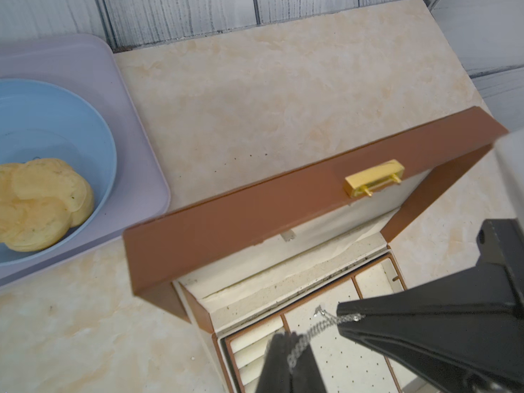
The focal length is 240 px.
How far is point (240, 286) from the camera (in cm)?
20.5
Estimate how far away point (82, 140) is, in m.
0.285
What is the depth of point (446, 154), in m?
0.136
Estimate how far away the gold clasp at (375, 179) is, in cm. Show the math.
Actual size ≈ 3.3 cm
Edges: (346, 191), (404, 169)
Size in pixels = √((404 - 346)² + (191 - 169)²) = 62 px
Distance = focal length × actual size / size in pixels = 240 × 3.3 / 62 = 12.8 cm
